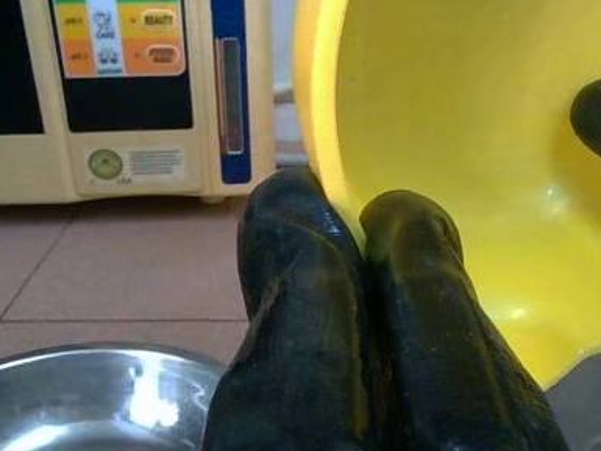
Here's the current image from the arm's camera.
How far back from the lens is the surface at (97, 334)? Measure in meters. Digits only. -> 0.302
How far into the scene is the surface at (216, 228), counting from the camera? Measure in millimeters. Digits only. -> 397
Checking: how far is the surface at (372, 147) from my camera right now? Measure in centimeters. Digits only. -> 12.8
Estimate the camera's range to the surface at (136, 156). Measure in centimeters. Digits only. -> 37.0
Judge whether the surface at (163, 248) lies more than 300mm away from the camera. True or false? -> true
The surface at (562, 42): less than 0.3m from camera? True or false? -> true
